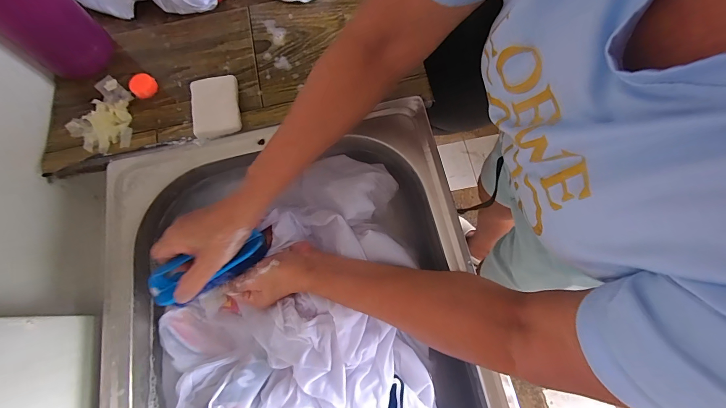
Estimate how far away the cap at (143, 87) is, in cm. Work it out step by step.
Opposite edges: (128, 86), (158, 86)
Real size ≈ 4.0 cm
Size in the image = 158 − 128 = 30 px
Focal length ≈ 330 px
Distance = focal length × real size / size in the image = 330 × 4.0 / 30 = 44.0 cm
